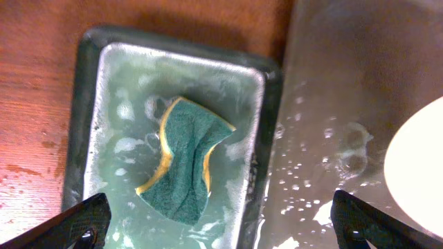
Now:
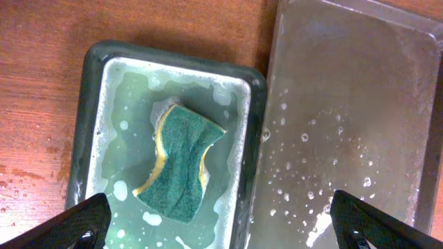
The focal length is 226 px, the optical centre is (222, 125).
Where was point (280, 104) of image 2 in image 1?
[296, 97]
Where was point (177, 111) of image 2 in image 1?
[182, 105]
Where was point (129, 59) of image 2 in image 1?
[129, 45]
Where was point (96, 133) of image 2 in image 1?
[94, 127]
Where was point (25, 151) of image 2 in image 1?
[20, 145]
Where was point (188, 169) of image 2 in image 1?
[193, 168]
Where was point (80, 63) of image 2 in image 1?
[76, 50]
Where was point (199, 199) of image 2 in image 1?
[204, 200]
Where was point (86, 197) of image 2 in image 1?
[84, 197]
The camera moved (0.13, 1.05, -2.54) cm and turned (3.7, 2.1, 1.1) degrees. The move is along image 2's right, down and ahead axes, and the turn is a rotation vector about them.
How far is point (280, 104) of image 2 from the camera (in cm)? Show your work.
Same point in image 1: (296, 97)
Lens distortion: small
Corrected for the turn = (296, 97) rotated by (-3.7, -2.1, -1.1) degrees = (286, 111)
Disparity in y = 111 - 104 = 7 px, too small to triangulate
Depth by eye ≈ 30.0 cm
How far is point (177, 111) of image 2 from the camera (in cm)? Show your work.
Same point in image 1: (182, 105)
Lens distortion: small
Corrected for the turn = (182, 105) rotated by (-3.7, -2.1, -1.1) degrees = (173, 120)
Disparity in y = 120 - 111 = 9 px, too small to triangulate
Depth by eye ≈ 24.2 cm
